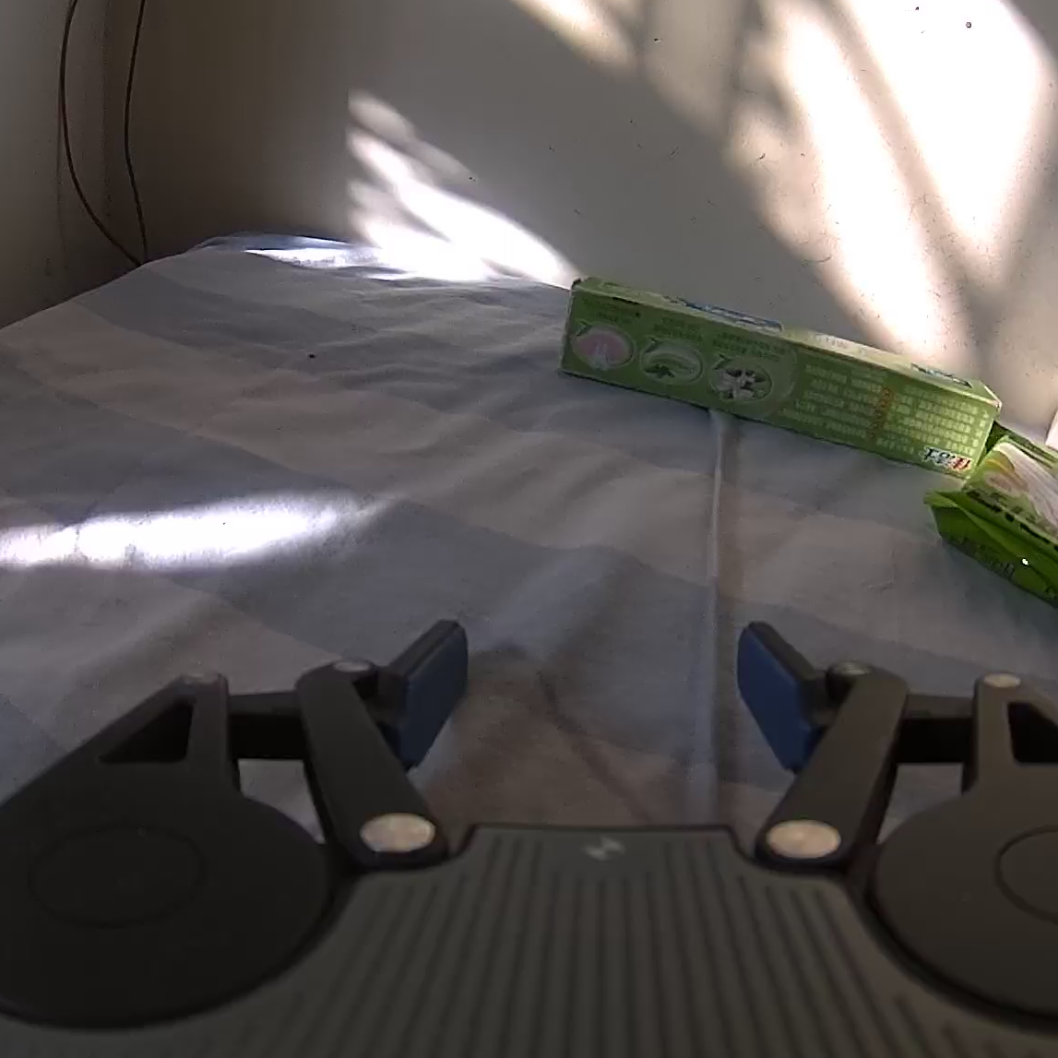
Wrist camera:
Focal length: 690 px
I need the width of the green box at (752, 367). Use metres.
Around 0.042 metres.
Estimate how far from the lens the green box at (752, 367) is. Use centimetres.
Around 28.6 centimetres.
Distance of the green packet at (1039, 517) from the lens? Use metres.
Around 0.215 metres.
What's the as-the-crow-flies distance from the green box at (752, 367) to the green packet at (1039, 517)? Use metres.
Around 0.135 metres.
